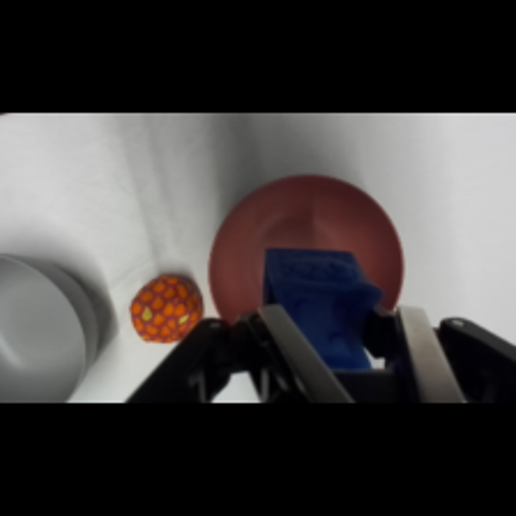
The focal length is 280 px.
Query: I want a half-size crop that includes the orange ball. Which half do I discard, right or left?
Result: right
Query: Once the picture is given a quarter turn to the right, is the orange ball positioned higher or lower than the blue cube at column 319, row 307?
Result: higher
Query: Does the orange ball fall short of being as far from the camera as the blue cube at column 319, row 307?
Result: no
